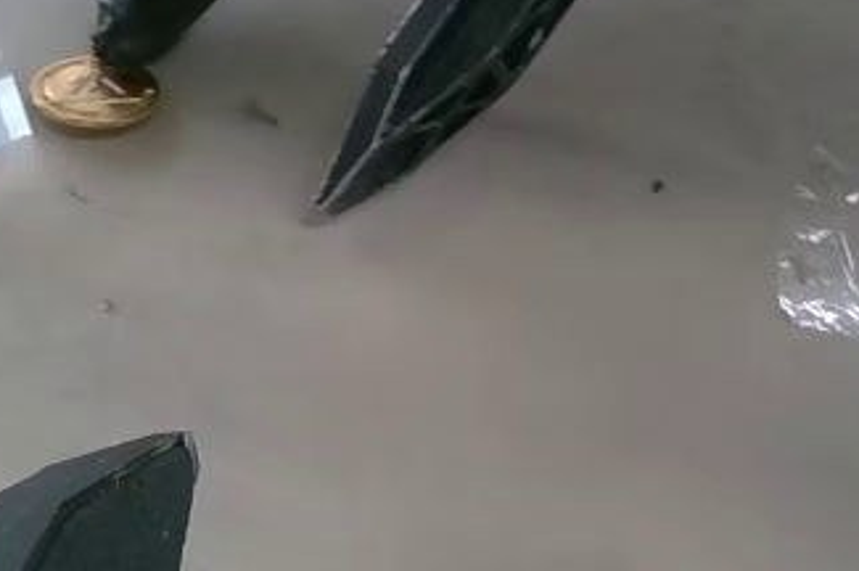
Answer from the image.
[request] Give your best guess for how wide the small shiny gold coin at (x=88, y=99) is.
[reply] Just about 2.3 centimetres.
